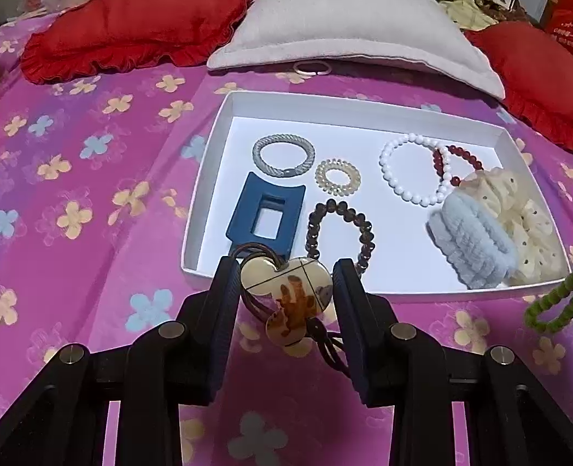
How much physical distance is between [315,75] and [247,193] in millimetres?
245

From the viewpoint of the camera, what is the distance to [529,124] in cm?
40.3

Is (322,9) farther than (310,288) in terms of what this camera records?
Yes

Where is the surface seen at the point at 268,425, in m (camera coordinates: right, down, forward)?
(-0.011, 0.125, 0.192)

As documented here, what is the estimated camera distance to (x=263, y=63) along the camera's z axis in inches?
15.06

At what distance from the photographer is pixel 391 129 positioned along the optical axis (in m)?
0.349

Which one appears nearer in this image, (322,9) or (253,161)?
(253,161)

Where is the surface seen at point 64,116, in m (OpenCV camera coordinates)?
(-0.275, -0.135, 0.332)

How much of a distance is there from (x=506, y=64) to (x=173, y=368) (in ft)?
1.989

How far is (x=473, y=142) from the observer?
35.4cm

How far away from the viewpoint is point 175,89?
36.9cm

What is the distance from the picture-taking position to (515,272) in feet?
0.776

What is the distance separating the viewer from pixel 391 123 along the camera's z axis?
344mm

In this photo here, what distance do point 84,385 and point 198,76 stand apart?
1.334ft

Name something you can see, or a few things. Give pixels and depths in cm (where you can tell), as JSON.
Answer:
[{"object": "brown bead bracelet", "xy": [338, 227]}, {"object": "white bead bracelet", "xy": [415, 170]}, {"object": "red bead bracelet", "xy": [463, 156]}, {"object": "green bead bracelet", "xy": [557, 304]}, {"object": "white tray", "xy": [344, 101], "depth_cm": 32.8}, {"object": "cream bow hair tie", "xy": [289, 296]}]

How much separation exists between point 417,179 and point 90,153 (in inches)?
13.25

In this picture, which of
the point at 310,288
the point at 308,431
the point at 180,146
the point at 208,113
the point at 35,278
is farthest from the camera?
the point at 208,113

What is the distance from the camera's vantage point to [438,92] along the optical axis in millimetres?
418
